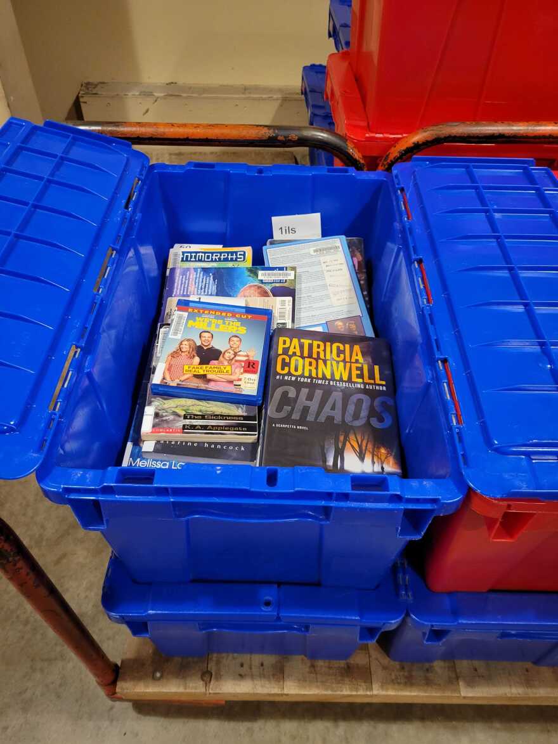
I need the width of the patricia cornwell book cover near (330, 403). Answer in inches. Roughly is fine.
7
I need the width of the dvd case near (212, 352). Answer in inches. Roughly is fine.
5
Is the blue book cover near (234, 289) or the stacked blue bin near (252, 615) the nearer one?
stacked blue bin
How far away from the viewer does the rusty metal bar near (226, 137) sit in inches? Roughly is fine.
38
